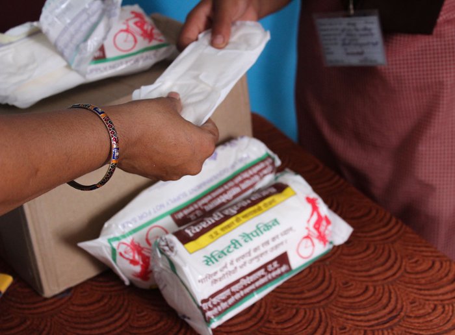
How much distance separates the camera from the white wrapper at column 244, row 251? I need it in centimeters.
Maybe 77.4 centimeters.
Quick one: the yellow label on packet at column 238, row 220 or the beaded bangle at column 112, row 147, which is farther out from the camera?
Probably the yellow label on packet.
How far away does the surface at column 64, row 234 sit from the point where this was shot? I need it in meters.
I'd say 0.808 meters.
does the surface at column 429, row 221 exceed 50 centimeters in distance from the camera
yes
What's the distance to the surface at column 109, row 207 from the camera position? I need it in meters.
It's roughly 0.833 meters from the lens.
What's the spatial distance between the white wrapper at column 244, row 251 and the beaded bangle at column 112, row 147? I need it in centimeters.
16.8 centimeters or so.
